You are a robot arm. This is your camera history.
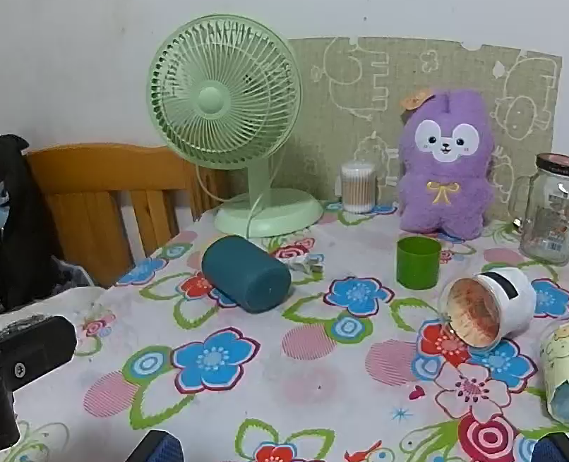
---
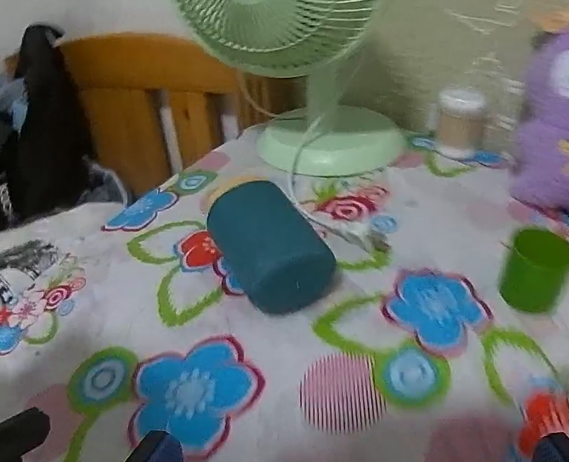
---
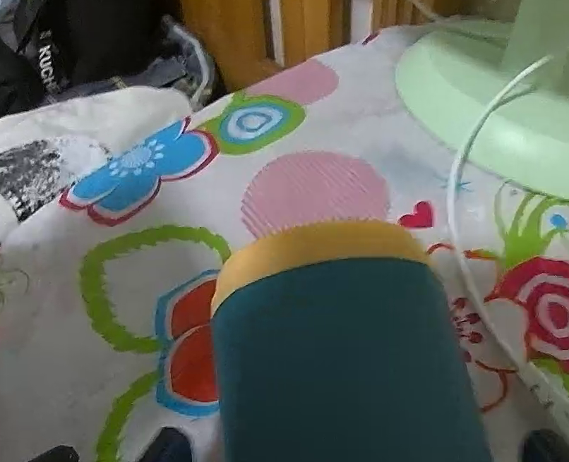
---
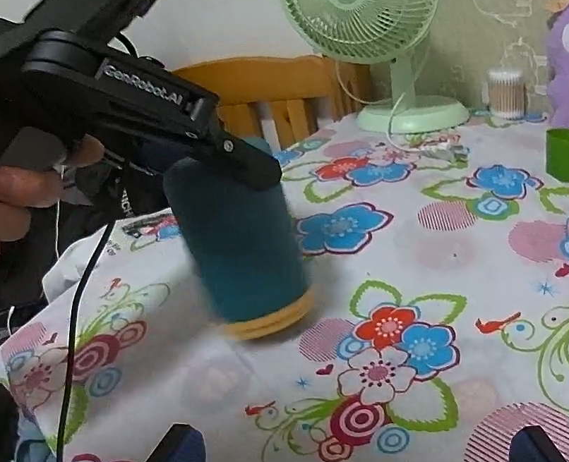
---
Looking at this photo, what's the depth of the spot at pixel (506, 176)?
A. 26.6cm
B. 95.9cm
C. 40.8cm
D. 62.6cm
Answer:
C
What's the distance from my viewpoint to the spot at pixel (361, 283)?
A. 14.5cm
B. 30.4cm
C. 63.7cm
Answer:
B
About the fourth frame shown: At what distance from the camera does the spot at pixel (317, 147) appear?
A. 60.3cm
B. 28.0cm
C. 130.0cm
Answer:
A
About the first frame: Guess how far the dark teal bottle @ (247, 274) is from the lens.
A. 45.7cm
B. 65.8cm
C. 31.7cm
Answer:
A
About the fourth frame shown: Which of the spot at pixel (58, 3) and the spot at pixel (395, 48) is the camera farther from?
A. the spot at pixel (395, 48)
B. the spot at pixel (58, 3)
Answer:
A
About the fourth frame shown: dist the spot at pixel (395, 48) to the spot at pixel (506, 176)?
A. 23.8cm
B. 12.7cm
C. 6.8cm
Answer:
A
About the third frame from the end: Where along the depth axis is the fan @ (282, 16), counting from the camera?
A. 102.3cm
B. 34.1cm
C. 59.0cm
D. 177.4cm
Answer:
B
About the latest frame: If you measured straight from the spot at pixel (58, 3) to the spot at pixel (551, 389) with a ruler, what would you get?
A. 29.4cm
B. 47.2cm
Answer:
A
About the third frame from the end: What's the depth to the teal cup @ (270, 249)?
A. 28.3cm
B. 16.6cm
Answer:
A
